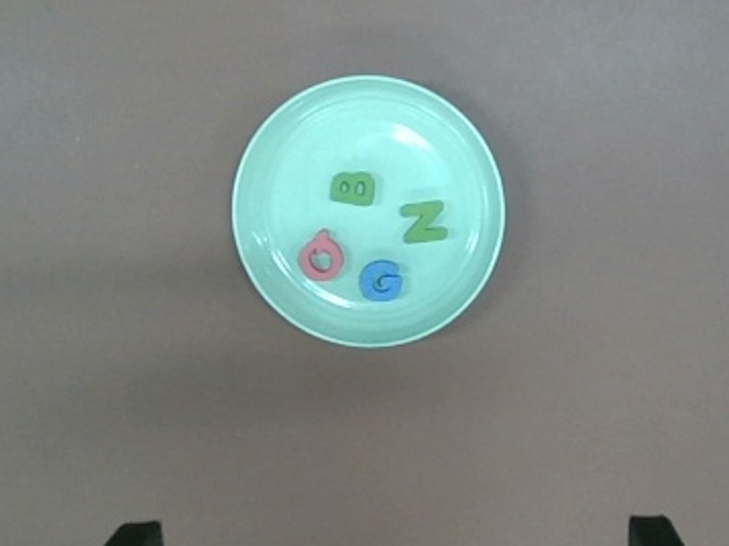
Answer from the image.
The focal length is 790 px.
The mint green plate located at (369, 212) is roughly 197 mm across.
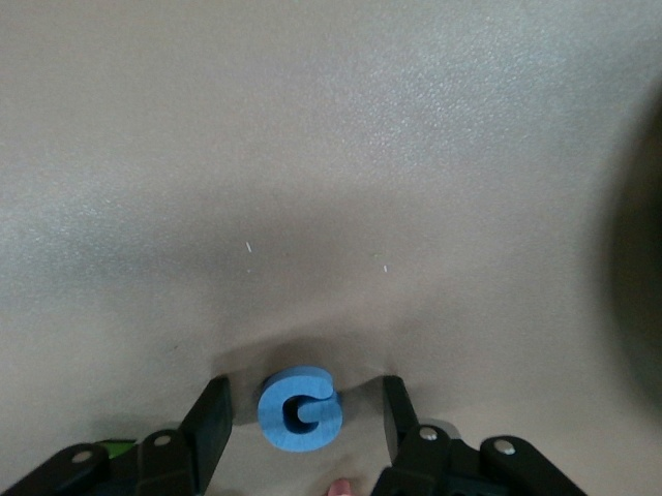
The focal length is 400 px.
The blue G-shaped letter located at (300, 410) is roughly 30 mm across.
